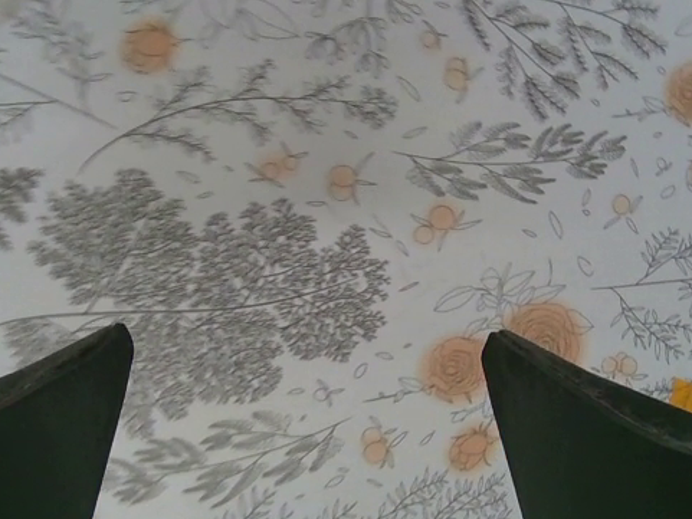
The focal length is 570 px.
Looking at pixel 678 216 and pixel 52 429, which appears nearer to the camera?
pixel 52 429

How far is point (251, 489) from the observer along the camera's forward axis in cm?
23.7

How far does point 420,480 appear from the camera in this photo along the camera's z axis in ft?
0.84

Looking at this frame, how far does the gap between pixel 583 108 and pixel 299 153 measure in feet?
0.44

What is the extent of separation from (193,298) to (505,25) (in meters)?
0.18

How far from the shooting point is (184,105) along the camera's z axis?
0.22 metres

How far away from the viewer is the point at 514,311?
26.2cm

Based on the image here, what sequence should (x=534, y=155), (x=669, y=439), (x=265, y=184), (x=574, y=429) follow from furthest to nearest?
(x=534, y=155), (x=265, y=184), (x=574, y=429), (x=669, y=439)

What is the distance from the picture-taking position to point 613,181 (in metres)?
0.27

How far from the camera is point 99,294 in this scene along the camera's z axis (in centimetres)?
21.8

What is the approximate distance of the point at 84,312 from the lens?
0.22 metres

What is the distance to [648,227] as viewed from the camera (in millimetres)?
276

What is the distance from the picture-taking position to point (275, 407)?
9.36 inches

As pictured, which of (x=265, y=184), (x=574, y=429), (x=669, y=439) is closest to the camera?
(x=669, y=439)

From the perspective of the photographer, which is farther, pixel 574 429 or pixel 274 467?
pixel 274 467

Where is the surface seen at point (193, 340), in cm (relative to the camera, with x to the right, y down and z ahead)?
(-6.3, 3.3, 22.8)

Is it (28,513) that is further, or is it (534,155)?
(534,155)

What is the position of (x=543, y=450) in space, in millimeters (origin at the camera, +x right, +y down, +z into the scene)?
(39, 38, 114)

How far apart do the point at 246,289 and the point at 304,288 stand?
2.4cm

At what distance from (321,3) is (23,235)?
5.94 inches

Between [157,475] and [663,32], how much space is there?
0.30 meters

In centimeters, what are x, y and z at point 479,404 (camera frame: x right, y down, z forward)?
(6.1, 6.6, 26.0)

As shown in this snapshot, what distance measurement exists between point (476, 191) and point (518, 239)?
29 mm
